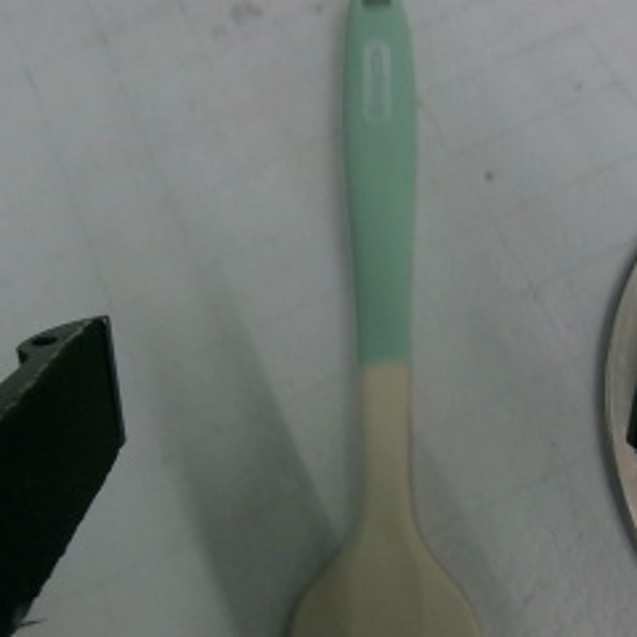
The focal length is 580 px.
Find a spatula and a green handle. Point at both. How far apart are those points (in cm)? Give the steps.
Spatula: at (386, 593), depth ≈ 12.1 cm
Green handle: at (378, 46), depth ≈ 15.5 cm
Offset across the image ≈ 13.2 cm
Depth offset = 15.5 - 12.1 = 3.4 cm
Distance = √(offset across the image² + depth offset²) = √(13.2² + 3.4²) = 13.6 cm
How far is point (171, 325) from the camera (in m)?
0.143
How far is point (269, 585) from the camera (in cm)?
12.5
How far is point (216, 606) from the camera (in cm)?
12.4
